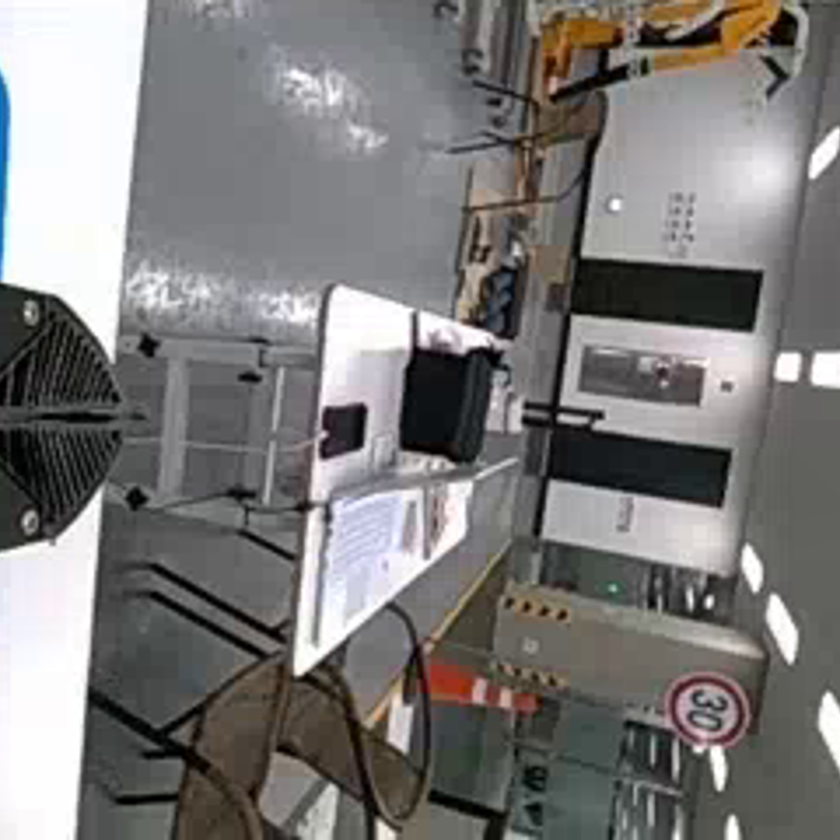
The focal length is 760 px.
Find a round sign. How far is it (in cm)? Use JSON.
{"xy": [708, 708], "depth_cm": 467.7}
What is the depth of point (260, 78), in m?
2.35
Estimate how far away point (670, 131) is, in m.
8.35
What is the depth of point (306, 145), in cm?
267.5
